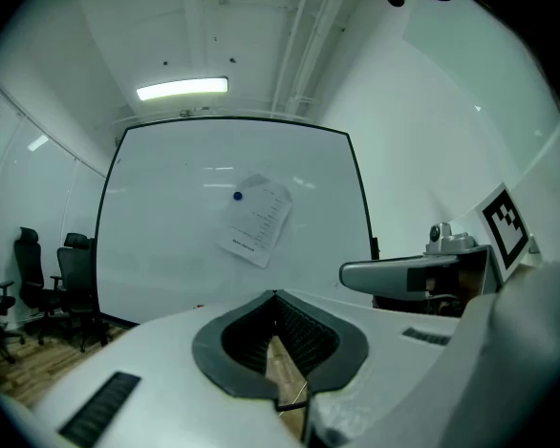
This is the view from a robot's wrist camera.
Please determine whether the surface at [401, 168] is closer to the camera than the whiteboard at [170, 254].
no
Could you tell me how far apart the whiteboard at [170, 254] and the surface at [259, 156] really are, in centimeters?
49.4 centimeters
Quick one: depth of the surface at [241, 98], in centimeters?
184.1 centimeters
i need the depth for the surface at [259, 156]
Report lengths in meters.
0.543 meters
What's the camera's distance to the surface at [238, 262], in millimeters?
453 millimeters
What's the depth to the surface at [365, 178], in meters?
1.205 meters
